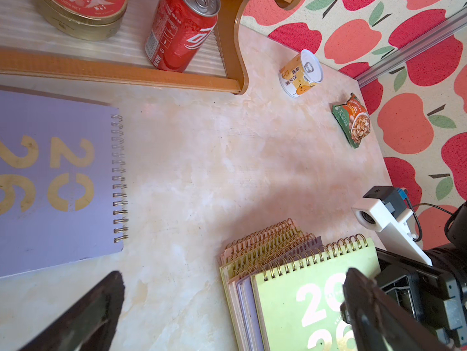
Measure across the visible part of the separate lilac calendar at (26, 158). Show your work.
True span ~ 14.7 cm
Opposite edges: (26, 94), (26, 271)
Span in pixels = 271 - 94 = 177 px
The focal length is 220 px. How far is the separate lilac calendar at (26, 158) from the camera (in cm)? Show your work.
Distance = focal length * true span / span in pixels = 220 * 14.7 / 177 = 18.3 cm
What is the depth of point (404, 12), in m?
0.569
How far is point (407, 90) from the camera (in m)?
0.696
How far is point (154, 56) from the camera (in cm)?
28.6
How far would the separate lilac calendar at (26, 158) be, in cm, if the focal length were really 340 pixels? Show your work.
Distance = focal length * true span / span in pixels = 340 * 14.7 / 177 = 28.2 cm
